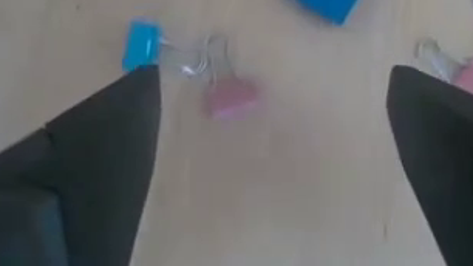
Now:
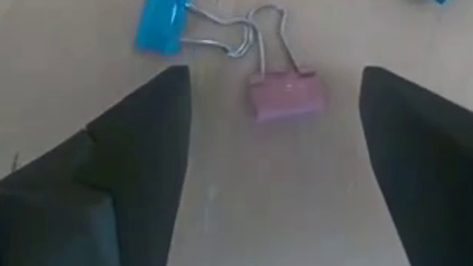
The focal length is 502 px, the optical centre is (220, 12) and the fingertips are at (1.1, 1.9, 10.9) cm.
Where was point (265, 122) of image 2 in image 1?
[219, 121]
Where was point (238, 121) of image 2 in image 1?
[199, 121]
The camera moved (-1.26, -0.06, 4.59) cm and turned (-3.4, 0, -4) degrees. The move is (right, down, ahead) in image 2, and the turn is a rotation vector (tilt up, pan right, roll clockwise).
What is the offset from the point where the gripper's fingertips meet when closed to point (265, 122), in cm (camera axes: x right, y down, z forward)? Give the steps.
Same point in image 1: (219, 121)
Lens distortion: small
Corrected for the turn = (219, 121) rotated by (3.4, 0, 4) degrees = (213, 90)
Shift in x = 213 − 265 = -52 px
Pixels from centre = 213 − 220 = -7 px
Depth = (focal length × move right − pixels from centre × move ahead) ÷ shift = (502 × (-1.26) − (-7) × 4.59) ÷ (-52) = (-632.52 − (-32.13)) ÷ (-52) = -600.39 ÷ (-52) = 11.5 cm
Right of the camera = (x − centre x) × depth ÷ focal length = (265 − 220) × 11.5 ÷ 502 = 1.0 cm
Down from the camera = (y − centre y) × depth ÷ focal length = (122 − 12) × 11.5 ÷ 502 = 2.5 cm
From the fingertips = (right, down, depth) − fingertips = (1.0, 2.5, 11.5) − (1.1, 1.9, 10.9) = (-0.1, 0.6, 0.6) cm
If I closed now, would that point be between the fingertips? yes
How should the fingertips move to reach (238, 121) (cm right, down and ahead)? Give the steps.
Same point in image 1: (199, 121)
Lens distortion: small
Corrected for the turn = (199, 121) rotated by (3.4, 0, 4) degrees = (193, 88)
Shift in x = 193 − 238 = -45 px
Pixels from centre = 193 − 220 = -27 px
Depth = (focal length × move right − pixels from centre × move ahead) ÷ shift = (502 × (-1.26) − (-27) × 4.59) ÷ (-45) = (-632.52 − (-123.93)) ÷ (-45) = -508.59 ÷ (-45) = 11.3 cm
Right of the camera = (x − centre x) × depth ÷ focal length = (238 − 220) × 11.3 ÷ 502 = 0.4 cm
Down from the camera = (y − centre y) × depth ÷ focal length = (121 − 12) × 11.3 ÷ 502 = 2.5 cm
From the fingertips = (right, down, depth) − fingertips = (0.4, 2.5, 11.3) − (1.1, 1.9, 10.9) = (-0.7, 0.6, 0.4) cm
If I closed now, would that point be between the fingertips? yes
